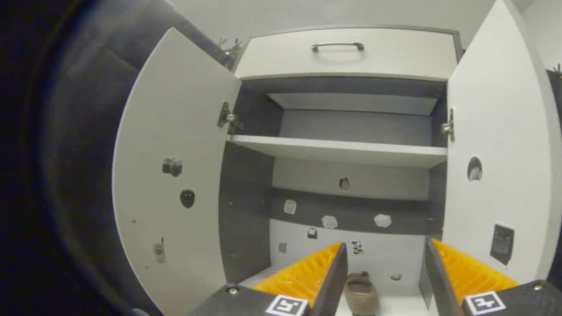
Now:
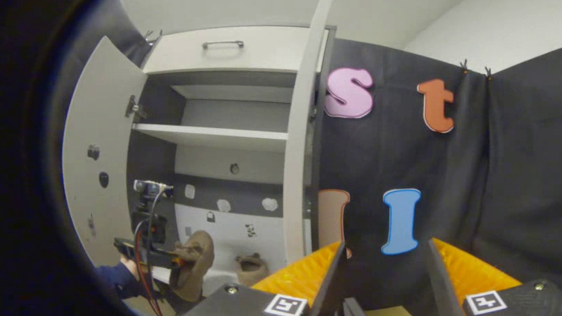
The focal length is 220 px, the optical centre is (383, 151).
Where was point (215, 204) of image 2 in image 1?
[320, 220]
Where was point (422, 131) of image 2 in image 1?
hidden
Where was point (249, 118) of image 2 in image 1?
[360, 129]
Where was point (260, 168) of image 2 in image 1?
[374, 183]
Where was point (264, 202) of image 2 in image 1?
[377, 218]
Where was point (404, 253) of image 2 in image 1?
hidden
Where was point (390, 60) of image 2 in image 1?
hidden
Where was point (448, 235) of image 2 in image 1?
hidden
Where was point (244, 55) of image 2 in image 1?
[365, 59]
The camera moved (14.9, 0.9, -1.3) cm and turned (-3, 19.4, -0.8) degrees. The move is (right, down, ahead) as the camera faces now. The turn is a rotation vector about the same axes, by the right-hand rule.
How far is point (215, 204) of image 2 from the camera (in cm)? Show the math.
Same point in image 1: (320, 220)
Lens distortion: too large to triangulate
Estimated depth ≈ 54.6 cm
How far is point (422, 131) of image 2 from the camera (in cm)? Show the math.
Same point in image 1: hidden, so can't triangulate
Estimated depth ≈ 91.8 cm
